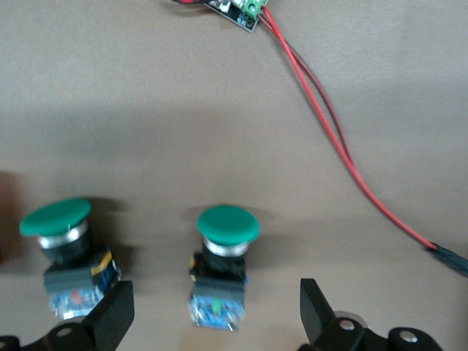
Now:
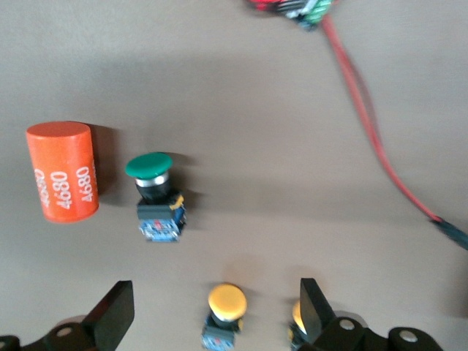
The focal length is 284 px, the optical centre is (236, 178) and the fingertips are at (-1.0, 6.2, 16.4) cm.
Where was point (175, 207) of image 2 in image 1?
[99, 269]
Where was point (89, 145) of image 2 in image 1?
out of view
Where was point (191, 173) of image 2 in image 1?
[120, 221]
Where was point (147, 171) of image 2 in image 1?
[54, 225]
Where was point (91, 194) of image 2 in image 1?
out of view
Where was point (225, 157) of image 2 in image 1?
[163, 196]
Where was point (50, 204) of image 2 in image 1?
out of view
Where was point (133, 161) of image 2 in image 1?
[34, 214]
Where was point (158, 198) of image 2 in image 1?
[72, 260]
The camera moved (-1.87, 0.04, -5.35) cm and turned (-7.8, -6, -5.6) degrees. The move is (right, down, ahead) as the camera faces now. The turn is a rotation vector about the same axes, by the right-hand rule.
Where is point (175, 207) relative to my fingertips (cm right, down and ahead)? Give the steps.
Match in image 1: (99, 269)
Lens distortion: small
With the camera's turn undone = (99, 269) rotated by (7.8, 6, 5.6) degrees = (132, 214)
Shift in x = 132 - 175 = -43 px
Pixels from centre = 132 - 236 = -104 px
Depth = (focal length * move right - pixels from centre * move ahead) / shift = (284 * (-1.87) - (-104) * (-5.35)) / (-43) = (-531.08 - 556.4) / (-43) = -1087.48 / (-43) = 25.3 cm
Right of the camera = (x - centre x) * depth / focal length = (175 - 236) * 25.3 / 284 = -5.4 cm
Down from the camera = (y - centre y) * depth / focal length = (207 - 178) * 25.3 / 284 = 2.6 cm
Offset = (right, down, depth) - fingertips = (-5.4, 2.6, 25.3) - (-1.0, 6.2, 16.4) = (-4.4, -3.6, 8.9) cm
Between the fingers? no
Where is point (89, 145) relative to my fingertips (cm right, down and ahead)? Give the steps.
Match in image 1: out of view, so can't triangulate
Depth by eye ~ 24.4 cm
Right of the camera = (x - centre x) * depth / focal length = (89 - 236) * 24.4 / 284 = -12.6 cm
Down from the camera = (y - centre y) * depth / focal length = (145 - 178) * 24.4 / 284 = -2.8 cm
Offset = (right, down, depth) - fingertips = (-12.6, -2.8, 24.4) - (-1.0, 6.2, 16.4) = (-11.6, -9.0, 8.0) cm
Between the fingers? no
